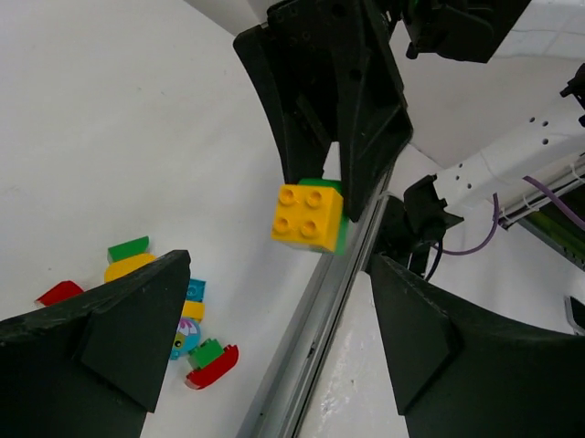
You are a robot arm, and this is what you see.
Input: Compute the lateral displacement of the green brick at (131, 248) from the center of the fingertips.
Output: 18.5 cm to the left
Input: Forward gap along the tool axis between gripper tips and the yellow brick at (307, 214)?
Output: Around 4.2 cm
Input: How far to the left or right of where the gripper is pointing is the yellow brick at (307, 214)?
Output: 1.4 cm to the right
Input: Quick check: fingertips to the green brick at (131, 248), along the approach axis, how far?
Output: Around 16.0 cm
